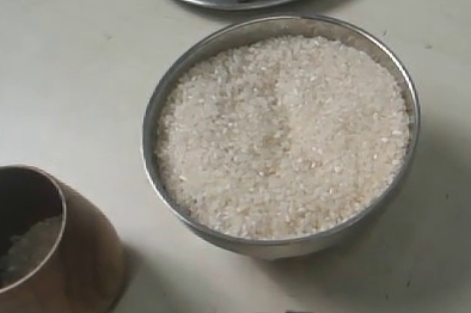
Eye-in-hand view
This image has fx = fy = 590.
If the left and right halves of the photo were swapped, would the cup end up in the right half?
Yes.
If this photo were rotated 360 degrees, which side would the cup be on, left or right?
Left.
